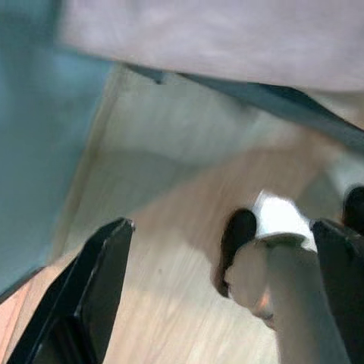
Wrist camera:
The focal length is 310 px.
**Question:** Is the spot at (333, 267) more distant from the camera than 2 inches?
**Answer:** Yes

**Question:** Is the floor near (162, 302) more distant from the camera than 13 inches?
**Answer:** Yes

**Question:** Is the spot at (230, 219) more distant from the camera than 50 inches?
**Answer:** No

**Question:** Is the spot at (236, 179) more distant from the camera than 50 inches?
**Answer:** No

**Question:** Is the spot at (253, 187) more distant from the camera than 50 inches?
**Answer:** No

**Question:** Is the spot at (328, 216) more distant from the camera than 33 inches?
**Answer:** No

